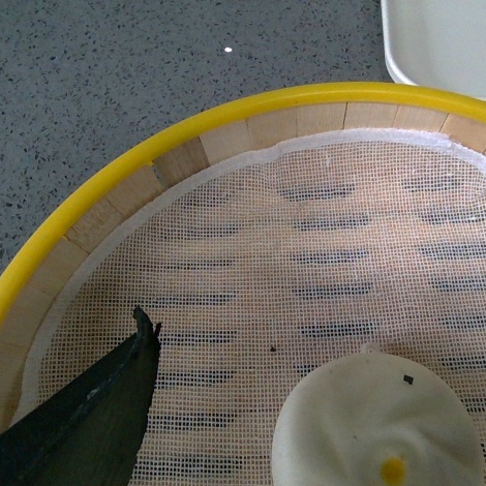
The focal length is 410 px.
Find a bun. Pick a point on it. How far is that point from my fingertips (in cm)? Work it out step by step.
Where the fingertips would meet: at (325, 341), depth ≈ 10.2 cm
Bun: at (377, 435), depth ≈ 9.8 cm
Ahead = object depth - fingertip depth = 9.8 - 10.2 = -0.4 cm
Right of the fingertips ≈ 1.2 cm
Down from the fingertips ≈ 2.2 cm
Straight-line distance = √(ahead² + right² + down²) = √((-0.4)² + 1.2² + 2.2²) = 2.5 cm
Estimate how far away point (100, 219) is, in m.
0.129
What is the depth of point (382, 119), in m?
0.141
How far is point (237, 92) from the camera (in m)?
0.210
